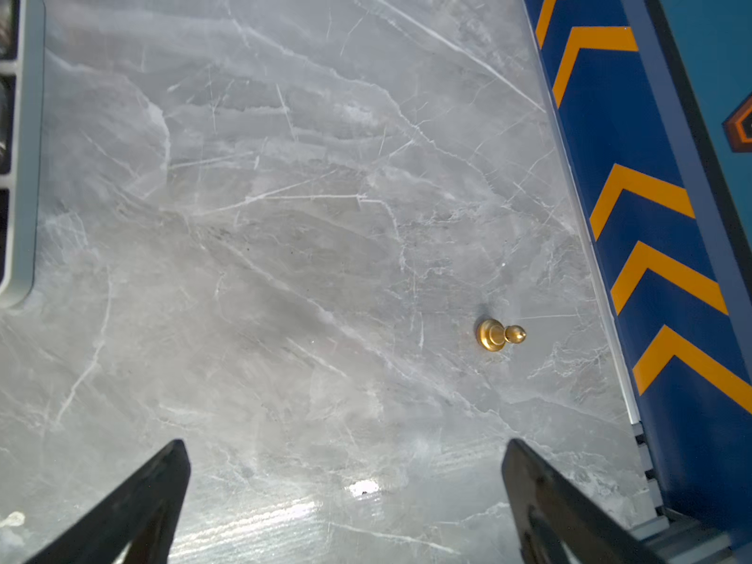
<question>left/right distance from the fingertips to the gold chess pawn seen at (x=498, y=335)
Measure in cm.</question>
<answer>right 12.4</answer>
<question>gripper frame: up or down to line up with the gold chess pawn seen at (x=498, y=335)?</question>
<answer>down</answer>
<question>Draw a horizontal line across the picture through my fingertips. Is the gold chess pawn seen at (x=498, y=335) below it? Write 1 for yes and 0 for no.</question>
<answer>0</answer>
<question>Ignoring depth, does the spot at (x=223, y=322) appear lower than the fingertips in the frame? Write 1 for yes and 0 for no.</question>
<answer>0</answer>
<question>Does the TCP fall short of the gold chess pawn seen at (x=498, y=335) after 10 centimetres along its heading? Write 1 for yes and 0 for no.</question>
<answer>1</answer>
